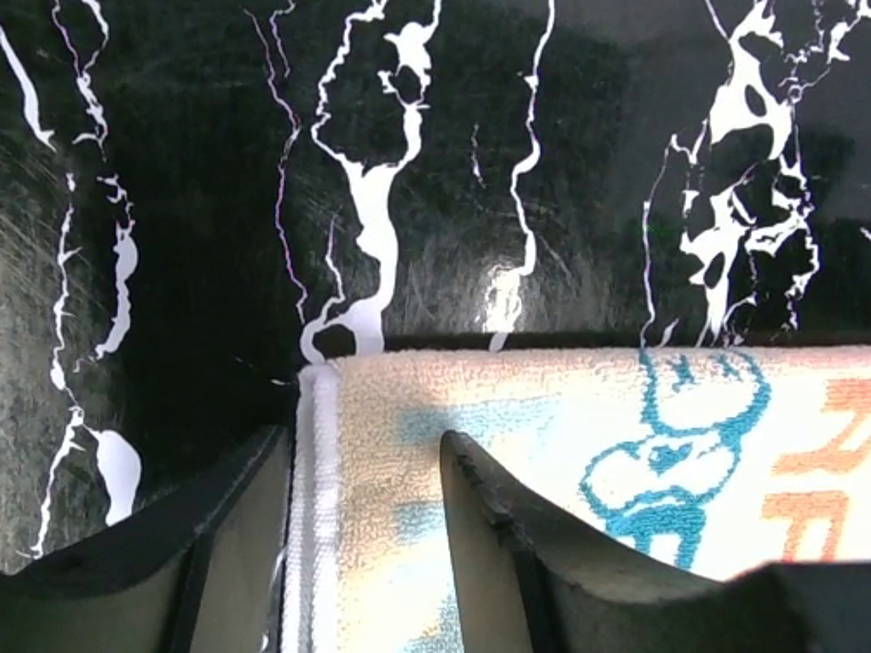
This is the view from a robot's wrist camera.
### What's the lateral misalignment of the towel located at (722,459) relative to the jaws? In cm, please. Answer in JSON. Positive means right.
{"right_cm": 10.1}

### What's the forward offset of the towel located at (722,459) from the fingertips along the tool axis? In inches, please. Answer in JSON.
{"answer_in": 0.8}

